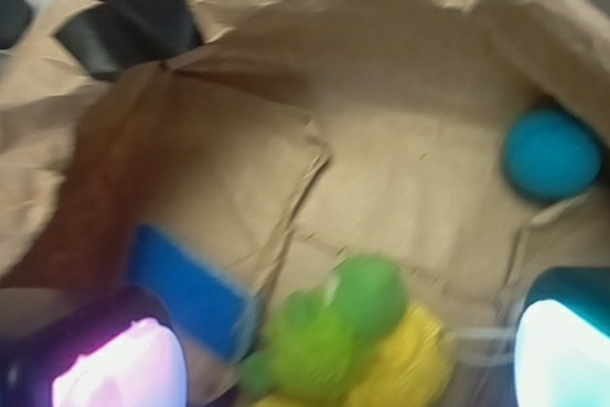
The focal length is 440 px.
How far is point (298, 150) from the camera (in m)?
0.21
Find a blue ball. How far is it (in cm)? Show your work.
Position in the image: (553, 155)
Edge pixels: (503, 155), (601, 155)
Span in pixels = 601 − 503 = 98 px
Actual span ≈ 3.9 cm
Depth = focal length × actual span ÷ span in pixels = 440 × 3.9 ÷ 98 = 17.5 cm
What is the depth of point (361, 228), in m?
0.21
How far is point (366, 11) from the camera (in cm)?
18.2
